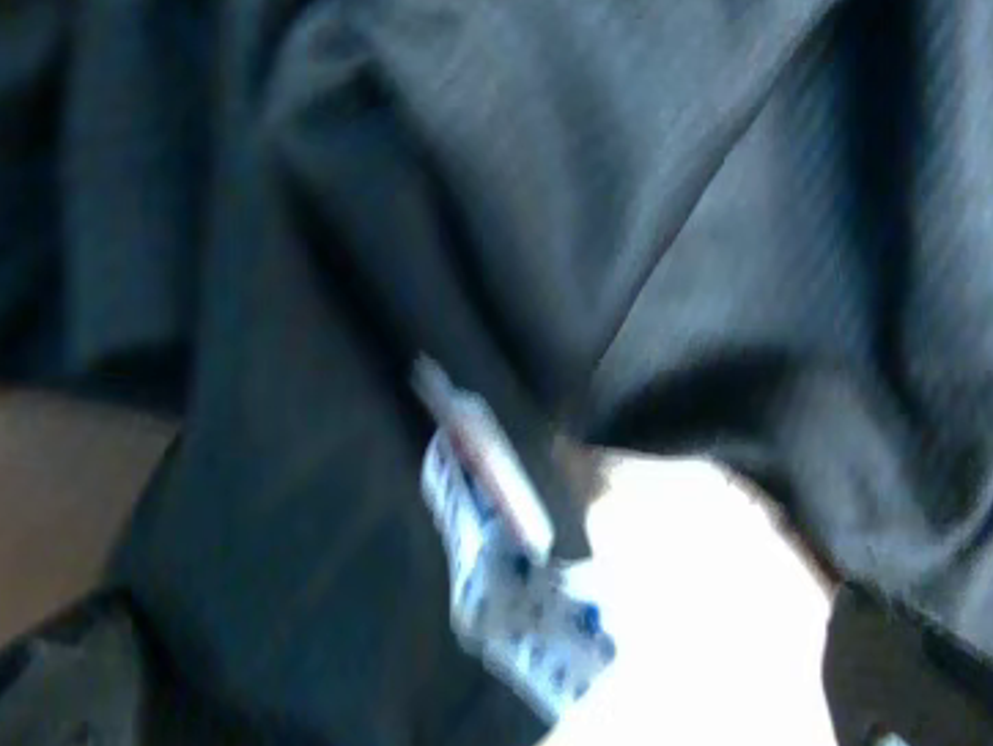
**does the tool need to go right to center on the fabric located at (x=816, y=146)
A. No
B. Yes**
B. Yes

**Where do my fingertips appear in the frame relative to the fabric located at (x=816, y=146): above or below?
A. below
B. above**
A. below

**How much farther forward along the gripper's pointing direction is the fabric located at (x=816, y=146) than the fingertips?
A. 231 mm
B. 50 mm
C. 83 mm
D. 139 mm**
B. 50 mm

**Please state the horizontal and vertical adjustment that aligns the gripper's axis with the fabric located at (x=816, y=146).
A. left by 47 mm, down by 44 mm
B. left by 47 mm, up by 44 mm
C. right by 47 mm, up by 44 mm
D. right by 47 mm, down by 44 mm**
C. right by 47 mm, up by 44 mm

